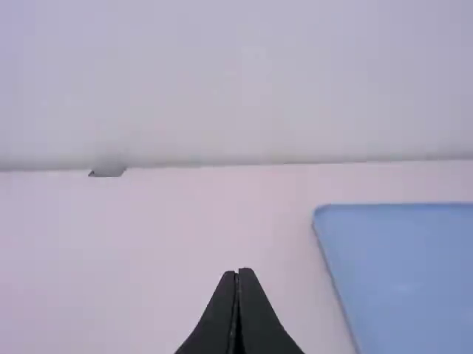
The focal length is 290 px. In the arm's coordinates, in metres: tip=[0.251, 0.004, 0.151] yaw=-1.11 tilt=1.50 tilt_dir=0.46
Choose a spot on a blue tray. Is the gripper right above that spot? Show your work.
Blue tray: pixel (400, 258)
Where the gripper would land: below the image
Offset right in the image ≈ 0.196 m
Offset up in the image ≈ 0.195 m
Image right, in the arm's axes = (cos(yaw), sin(yaw)) = (cos(-1.11), sin(-1.11)) = (0.445, -0.896)
Image up, in the arm's axes = (-sin(yaw), cos(yaw)) = (0.896, 0.445)
Move = offset right × image right + offset up × image up = 0.196 × (0.445, -0.896) + 0.195 × (0.896, 0.445) = (0.262, -0.089) m
Goal = tip + move = (0.251, 0.004) + (0.262, -0.089) = (0.513, -0.085) m
Length of the move = √(0.262² + (-0.089)²) = 0.277 m
Lined up (within 0.02 m)? 0.277 ≥ 0.02, so no
